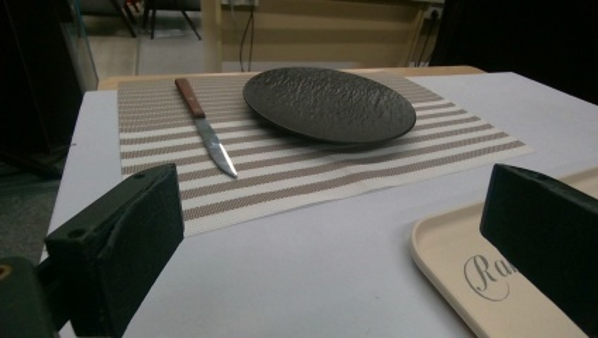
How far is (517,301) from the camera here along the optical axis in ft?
0.640

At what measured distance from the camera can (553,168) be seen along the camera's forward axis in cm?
34.8

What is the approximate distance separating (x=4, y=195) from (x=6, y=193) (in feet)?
0.034

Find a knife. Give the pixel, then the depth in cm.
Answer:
[205, 125], 31.9 cm

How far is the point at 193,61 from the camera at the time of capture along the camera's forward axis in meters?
2.332

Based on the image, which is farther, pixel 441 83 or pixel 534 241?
pixel 441 83

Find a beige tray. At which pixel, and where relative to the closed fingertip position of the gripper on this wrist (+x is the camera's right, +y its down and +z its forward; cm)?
[451, 247], offset (10.3, 5.6, 11.3)

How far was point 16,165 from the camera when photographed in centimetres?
109.4

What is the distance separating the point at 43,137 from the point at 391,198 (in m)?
1.366

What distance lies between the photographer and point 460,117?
0.431m

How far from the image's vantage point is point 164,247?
7.9 cm

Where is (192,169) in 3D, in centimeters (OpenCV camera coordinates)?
(-9.2, 0.0, 26.5)

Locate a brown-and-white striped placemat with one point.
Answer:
(317, 169)

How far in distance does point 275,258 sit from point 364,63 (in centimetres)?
182.6

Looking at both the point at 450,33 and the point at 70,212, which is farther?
the point at 450,33

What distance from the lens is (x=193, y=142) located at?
299 millimetres

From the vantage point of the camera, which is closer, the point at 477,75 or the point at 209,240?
the point at 209,240

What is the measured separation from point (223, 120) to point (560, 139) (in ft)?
1.468

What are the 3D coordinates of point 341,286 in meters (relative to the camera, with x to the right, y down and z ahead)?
(0.026, 0.073, 0.191)

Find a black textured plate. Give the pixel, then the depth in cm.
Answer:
[327, 102], 39.5 cm

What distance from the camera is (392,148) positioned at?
337 millimetres
